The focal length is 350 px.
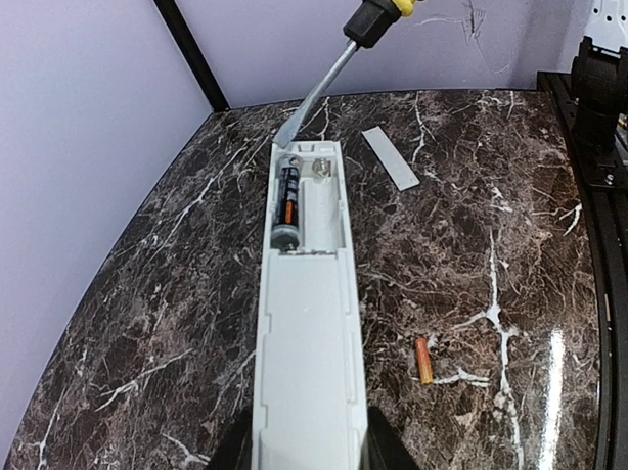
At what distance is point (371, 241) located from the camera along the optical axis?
39.9 centimetres

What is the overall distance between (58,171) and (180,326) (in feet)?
1.163

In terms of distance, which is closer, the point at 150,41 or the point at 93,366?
the point at 93,366

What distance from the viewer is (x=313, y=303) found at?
9.8 centimetres

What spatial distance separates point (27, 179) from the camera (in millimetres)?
424

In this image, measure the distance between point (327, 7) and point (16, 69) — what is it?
1.834 feet

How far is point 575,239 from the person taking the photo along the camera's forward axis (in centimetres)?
31.1

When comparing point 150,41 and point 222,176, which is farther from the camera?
point 150,41

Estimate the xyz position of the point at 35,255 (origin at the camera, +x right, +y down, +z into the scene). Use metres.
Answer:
(-0.453, 0.033, 0.445)

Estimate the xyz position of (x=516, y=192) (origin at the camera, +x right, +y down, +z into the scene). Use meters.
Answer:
(0.245, -0.051, 0.375)

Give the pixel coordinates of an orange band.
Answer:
(288, 212)

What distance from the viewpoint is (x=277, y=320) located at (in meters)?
0.095

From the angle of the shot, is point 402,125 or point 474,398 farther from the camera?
point 402,125

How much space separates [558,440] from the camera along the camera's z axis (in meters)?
0.205

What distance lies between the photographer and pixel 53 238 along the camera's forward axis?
47.6 centimetres

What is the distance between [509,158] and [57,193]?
2.283 feet

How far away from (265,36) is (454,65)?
389 millimetres

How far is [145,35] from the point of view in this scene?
0.604 meters
